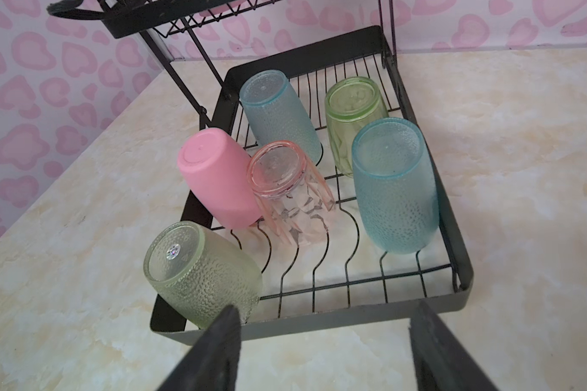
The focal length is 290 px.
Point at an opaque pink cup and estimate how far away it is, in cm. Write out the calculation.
Position in the image: (214, 160)
Edges: (190, 137), (258, 218)
Size in pixels = √((258 − 190)² + (218 − 137)²) = 106 px
Actual size ≈ 11.5 cm
Depth = focal length × actual size ÷ size in pixels = 290 × 11.5 ÷ 106 = 31.5 cm
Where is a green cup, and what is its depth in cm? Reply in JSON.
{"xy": [354, 104], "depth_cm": 30.8}
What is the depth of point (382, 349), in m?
0.27
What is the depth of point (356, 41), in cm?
49.4
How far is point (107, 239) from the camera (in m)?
0.45
